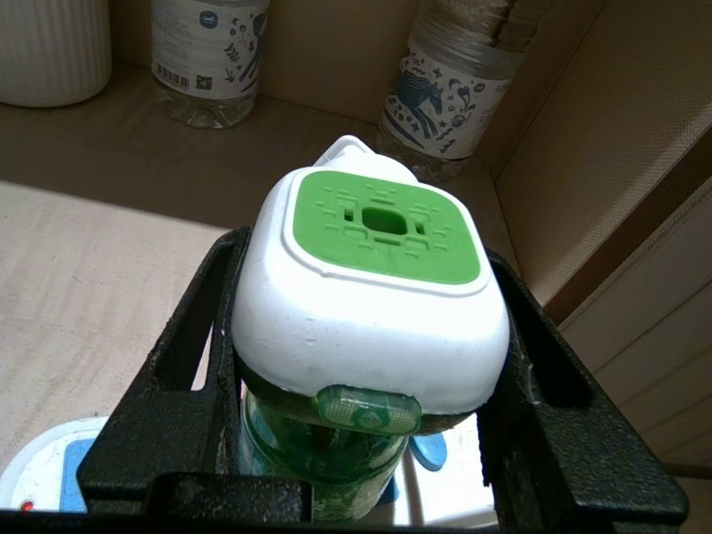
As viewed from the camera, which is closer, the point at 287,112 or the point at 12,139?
the point at 12,139

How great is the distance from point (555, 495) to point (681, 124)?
19.2 centimetres

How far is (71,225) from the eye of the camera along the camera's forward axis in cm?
21.8

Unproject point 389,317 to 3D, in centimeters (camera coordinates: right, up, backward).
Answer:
(0.5, -0.8, -7.4)

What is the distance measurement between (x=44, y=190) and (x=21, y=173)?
0.018 m

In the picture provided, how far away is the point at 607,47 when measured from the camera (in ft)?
0.864

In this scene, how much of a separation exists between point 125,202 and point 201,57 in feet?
0.303

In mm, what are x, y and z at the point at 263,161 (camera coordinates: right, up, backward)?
(-57, 64, -288)

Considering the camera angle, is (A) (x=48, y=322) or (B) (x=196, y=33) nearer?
(A) (x=48, y=322)

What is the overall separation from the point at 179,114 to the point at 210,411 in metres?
0.261

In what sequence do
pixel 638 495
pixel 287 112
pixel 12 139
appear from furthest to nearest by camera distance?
pixel 287 112 > pixel 12 139 > pixel 638 495

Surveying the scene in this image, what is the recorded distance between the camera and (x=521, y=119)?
0.333 m

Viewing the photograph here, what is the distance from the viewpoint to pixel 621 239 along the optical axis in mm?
228

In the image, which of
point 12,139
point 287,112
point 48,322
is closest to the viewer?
point 48,322

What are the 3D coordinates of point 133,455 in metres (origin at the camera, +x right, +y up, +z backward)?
(-0.030, -0.026, -0.062)

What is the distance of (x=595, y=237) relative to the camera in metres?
0.241

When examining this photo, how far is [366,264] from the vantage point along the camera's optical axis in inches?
3.08

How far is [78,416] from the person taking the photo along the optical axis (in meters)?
0.160

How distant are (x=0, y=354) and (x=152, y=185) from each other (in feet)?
0.381

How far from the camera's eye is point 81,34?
250 millimetres

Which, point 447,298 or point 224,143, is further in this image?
point 224,143

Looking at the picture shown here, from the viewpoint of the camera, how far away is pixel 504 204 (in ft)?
1.108

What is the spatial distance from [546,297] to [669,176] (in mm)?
85
